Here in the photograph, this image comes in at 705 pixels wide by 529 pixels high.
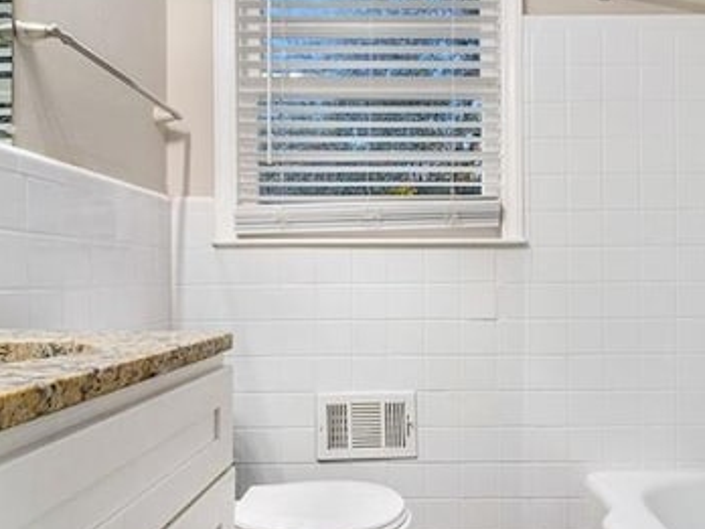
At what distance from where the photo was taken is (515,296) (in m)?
1.92

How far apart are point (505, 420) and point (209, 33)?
1.52m

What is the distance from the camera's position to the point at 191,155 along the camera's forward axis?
210 cm

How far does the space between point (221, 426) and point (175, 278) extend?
1.07m

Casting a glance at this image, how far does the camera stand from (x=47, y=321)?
140 centimetres

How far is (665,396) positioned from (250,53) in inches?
66.2

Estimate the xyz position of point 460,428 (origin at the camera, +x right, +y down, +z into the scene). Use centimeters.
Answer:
(34, 51, 192)

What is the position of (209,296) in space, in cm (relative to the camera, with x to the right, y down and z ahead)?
(-44, 11, 203)

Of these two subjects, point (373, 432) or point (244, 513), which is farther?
point (373, 432)

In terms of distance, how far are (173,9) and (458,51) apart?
2.96ft

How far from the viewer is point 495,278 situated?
1929mm

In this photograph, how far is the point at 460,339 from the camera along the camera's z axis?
6.34 feet

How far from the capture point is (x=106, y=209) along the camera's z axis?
167 cm

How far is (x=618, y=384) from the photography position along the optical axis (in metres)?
1.87

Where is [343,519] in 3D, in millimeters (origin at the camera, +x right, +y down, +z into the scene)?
(-20, 618, 1512)

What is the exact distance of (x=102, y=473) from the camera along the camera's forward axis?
66cm

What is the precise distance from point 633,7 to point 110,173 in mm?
1605

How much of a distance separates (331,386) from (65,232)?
86 centimetres

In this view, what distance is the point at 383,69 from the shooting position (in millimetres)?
2051
